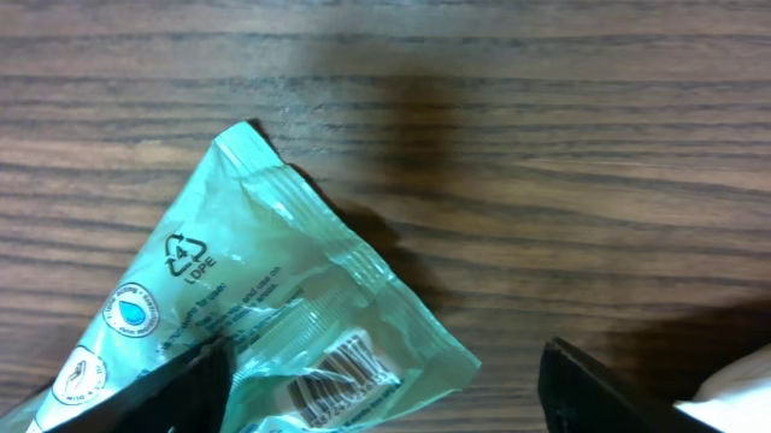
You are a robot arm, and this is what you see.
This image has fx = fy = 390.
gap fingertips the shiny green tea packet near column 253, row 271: 1.5 in.
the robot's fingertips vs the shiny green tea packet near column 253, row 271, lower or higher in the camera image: Lower.
